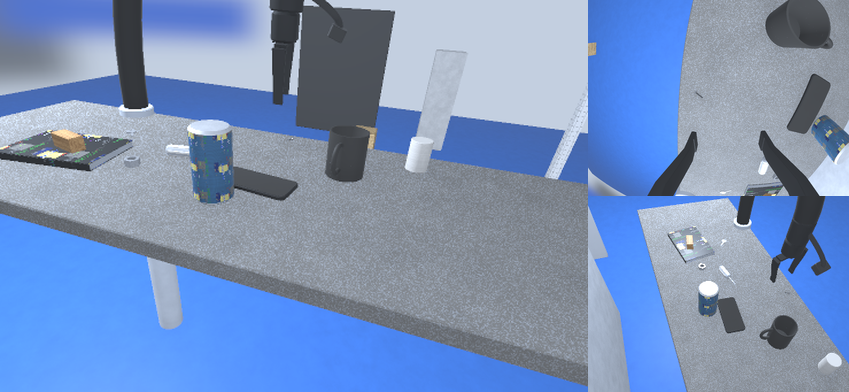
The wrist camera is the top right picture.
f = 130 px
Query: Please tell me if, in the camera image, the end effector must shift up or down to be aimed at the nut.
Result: Down
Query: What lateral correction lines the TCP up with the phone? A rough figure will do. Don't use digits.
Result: Right by nineteen centimetres
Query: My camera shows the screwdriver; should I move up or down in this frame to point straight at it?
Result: Down
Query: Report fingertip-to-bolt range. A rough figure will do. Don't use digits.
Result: Twelve centimetres
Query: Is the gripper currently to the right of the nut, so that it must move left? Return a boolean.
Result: False
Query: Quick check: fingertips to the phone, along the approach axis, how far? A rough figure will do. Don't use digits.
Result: Ten centimetres
